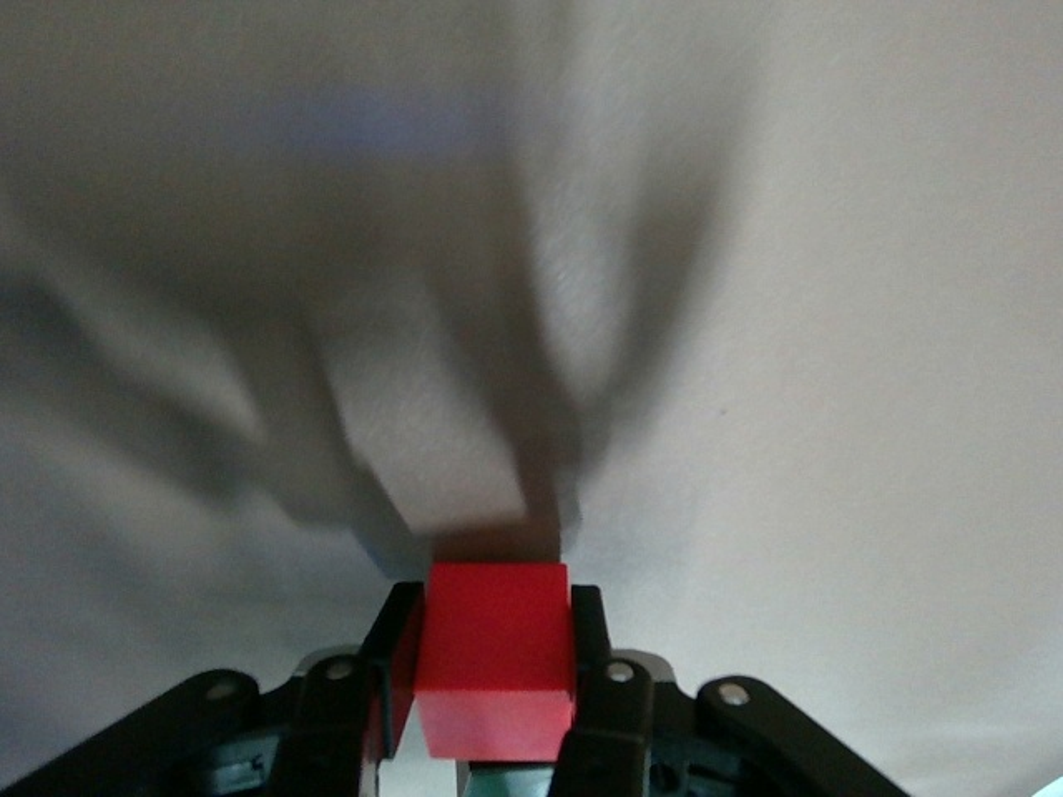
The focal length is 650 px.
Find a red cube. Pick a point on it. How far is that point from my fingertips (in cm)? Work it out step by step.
Where the fingertips would meet: at (496, 648), depth ≈ 16.4 cm
Red cube: at (494, 658), depth ≈ 14.1 cm
Ahead = object depth - fingertip depth = 14.1 - 16.4 = -2.3 cm
Right of the fingertips ≈ 0.1 cm
Down from the fingertips ≈ -0.7 cm
Straight-line distance = √(ahead² + right² + down²) = √((-2.3)² + 0.1² + (-0.7)²) = 2.4 cm
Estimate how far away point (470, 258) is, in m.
0.110
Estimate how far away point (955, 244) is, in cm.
12.1
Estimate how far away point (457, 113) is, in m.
0.093
